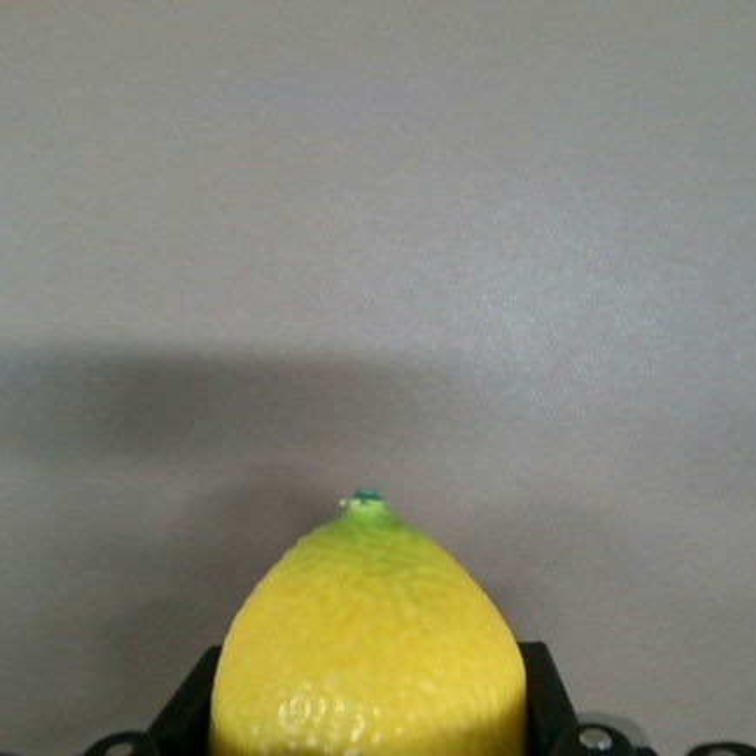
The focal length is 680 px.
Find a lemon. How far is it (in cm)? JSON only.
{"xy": [370, 690], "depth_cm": 10.7}
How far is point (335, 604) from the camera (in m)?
0.119
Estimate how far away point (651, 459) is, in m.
0.203
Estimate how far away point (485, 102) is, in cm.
19.0
